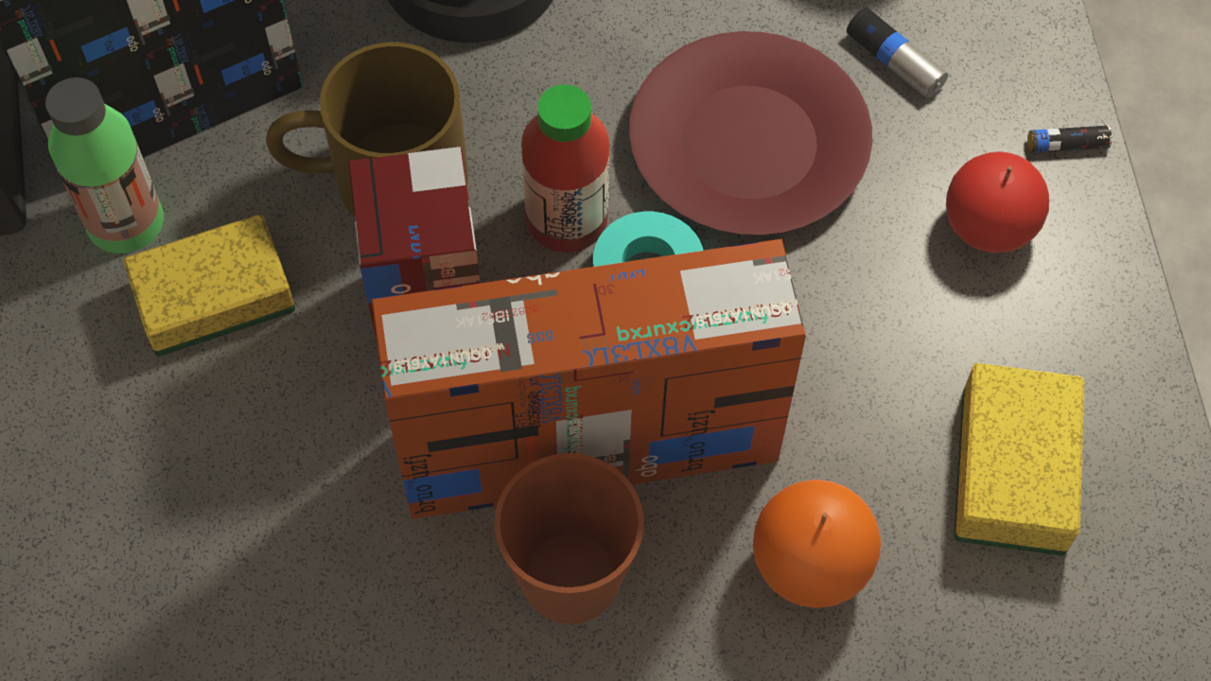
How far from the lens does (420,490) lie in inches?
40.05

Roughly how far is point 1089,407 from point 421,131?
0.441 meters

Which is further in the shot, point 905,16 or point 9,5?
point 905,16

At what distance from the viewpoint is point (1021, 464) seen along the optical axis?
3.385 ft

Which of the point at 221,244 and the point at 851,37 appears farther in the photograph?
the point at 851,37

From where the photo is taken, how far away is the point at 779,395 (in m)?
0.988

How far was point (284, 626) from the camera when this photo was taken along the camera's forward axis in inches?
40.25

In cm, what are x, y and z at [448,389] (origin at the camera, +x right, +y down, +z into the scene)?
(-7.7, 2.4, 91.5)

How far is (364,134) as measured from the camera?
3.819 feet

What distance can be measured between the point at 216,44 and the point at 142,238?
12.5cm

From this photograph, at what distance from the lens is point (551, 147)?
1.050m

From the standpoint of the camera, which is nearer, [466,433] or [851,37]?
[466,433]

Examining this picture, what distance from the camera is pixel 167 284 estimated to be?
3.565 feet

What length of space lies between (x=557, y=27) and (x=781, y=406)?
34.2 cm

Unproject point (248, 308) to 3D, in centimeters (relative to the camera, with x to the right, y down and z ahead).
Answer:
(-20.9, -1.9, 108.9)

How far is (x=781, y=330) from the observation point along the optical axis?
3.053 feet

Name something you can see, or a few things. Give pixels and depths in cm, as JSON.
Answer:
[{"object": "sponge", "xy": [1020, 460], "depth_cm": 103.3}, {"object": "bottle", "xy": [566, 171], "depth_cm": 105.7}]

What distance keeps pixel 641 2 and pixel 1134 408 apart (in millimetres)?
410
